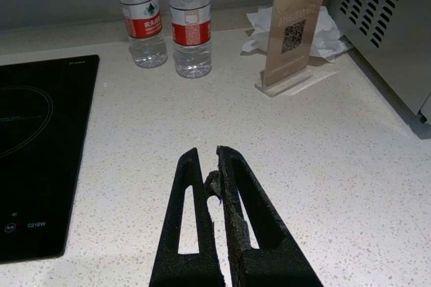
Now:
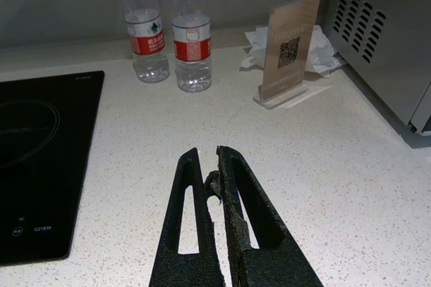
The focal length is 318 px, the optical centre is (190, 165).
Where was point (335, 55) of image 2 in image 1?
[341, 38]
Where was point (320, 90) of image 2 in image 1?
[325, 76]
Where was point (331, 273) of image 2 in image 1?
[335, 273]
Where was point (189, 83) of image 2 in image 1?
[188, 69]
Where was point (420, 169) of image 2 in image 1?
[429, 161]
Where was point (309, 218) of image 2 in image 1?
[313, 213]
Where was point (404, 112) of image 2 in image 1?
[414, 100]
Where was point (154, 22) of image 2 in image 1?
[151, 3]
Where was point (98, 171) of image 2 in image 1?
[94, 164]
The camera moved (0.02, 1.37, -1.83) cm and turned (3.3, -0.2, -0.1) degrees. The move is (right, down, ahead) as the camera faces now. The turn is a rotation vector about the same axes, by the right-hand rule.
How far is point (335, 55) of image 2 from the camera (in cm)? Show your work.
In image 1: (341, 38)
Lens distortion: small
Corrected for the turn = (341, 38) rotated by (-3.3, 0.2, 0.1) degrees = (339, 59)
Disparity in x = 339 - 335 = 4 px, too small to triangulate
Depth by eye ≈ 61.8 cm
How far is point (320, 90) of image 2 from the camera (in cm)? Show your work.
In image 1: (325, 76)
Lens distortion: small
Corrected for the turn = (325, 76) rotated by (-3.3, 0.2, 0.1) degrees = (325, 96)
Disparity in y = 96 - 90 = 6 px, too small to triangulate
Depth by eye ≈ 56.4 cm
